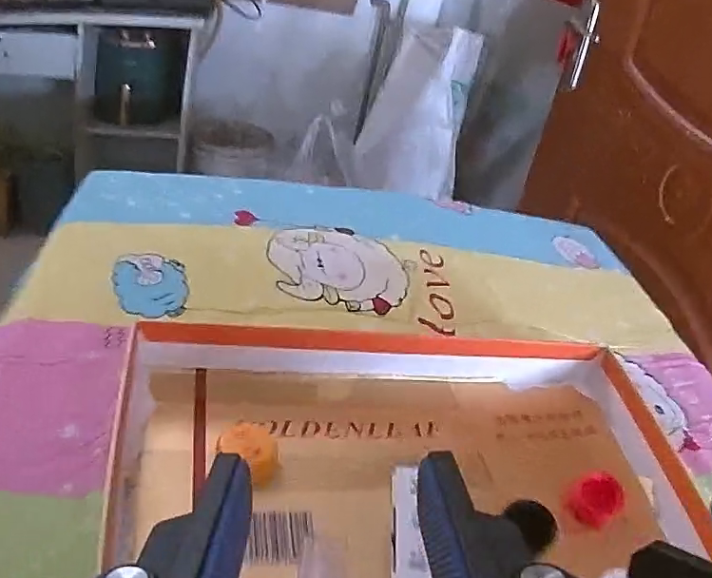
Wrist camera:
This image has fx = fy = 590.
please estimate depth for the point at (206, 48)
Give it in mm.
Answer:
1832 mm
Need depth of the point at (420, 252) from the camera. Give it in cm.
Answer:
48.5 cm
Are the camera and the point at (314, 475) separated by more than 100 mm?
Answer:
Yes
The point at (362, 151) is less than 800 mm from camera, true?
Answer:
No
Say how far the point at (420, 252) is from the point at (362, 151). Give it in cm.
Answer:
124.8 cm
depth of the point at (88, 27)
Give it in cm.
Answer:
135.8 cm
